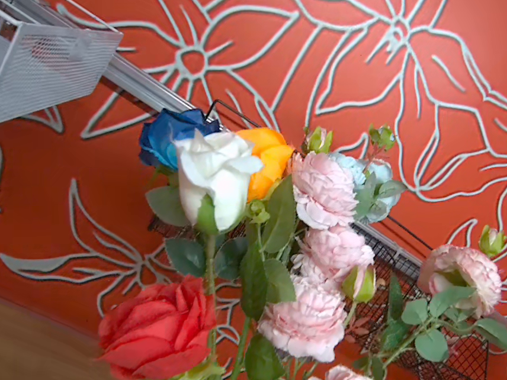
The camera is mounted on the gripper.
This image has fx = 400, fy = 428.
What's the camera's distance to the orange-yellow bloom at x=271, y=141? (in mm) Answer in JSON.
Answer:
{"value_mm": 337}
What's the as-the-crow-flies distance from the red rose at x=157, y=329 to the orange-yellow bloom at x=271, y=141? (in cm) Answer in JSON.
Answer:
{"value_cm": 16.8}
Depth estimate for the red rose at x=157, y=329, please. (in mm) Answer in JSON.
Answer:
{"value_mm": 247}
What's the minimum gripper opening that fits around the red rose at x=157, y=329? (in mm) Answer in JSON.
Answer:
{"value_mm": 72}
